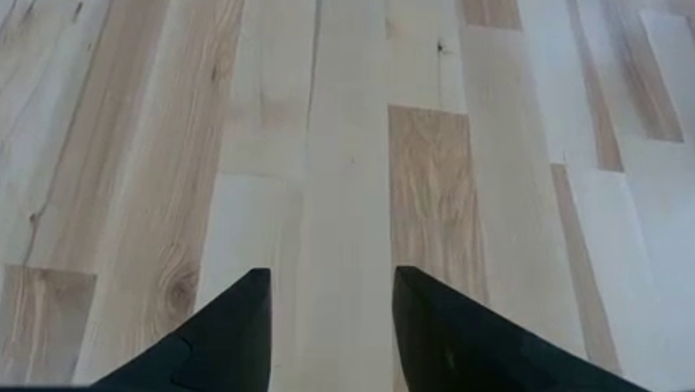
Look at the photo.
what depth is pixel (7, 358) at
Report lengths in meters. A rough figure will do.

Seen from the camera, pixel (7, 358) lies at a depth of 0.19 m.

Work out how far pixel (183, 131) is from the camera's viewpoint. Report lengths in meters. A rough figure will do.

From where the picture was taken, pixel (183, 131) is about 0.26 m away.

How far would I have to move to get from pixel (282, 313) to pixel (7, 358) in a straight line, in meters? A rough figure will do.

The real-world distance between pixel (282, 313) and pixel (7, 358) is approximately 0.11 m.

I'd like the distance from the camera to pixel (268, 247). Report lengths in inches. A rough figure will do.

From the viewpoint of this photo, pixel (268, 247) is 9 in away.

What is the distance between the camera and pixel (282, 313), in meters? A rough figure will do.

The depth of pixel (282, 313) is 0.23 m.

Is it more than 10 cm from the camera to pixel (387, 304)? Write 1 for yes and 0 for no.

1

